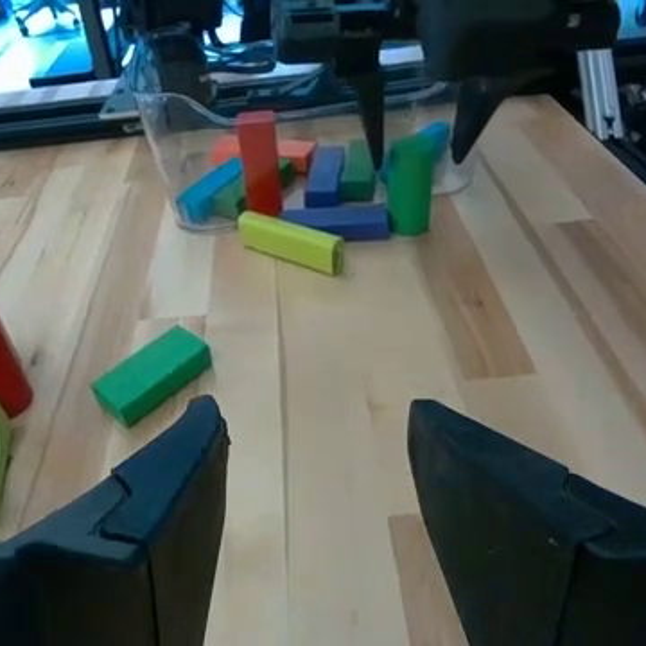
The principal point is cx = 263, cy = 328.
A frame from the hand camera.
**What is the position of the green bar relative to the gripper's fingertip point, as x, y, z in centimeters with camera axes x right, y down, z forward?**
(-7.0, 0.5, 19.6)

